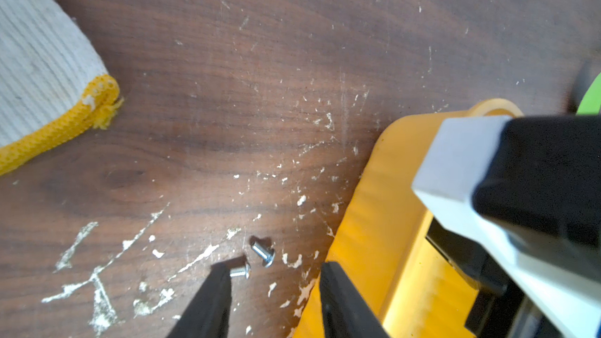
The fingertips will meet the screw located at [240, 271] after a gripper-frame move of 2.1 centimeters to the left, 4.9 centimeters down and 3.7 centimeters forward.
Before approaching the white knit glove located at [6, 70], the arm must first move 10.6 centimeters to the left and 6.9 centimeters up.
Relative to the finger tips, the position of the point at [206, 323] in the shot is lower.
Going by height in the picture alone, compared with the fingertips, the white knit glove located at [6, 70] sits higher.
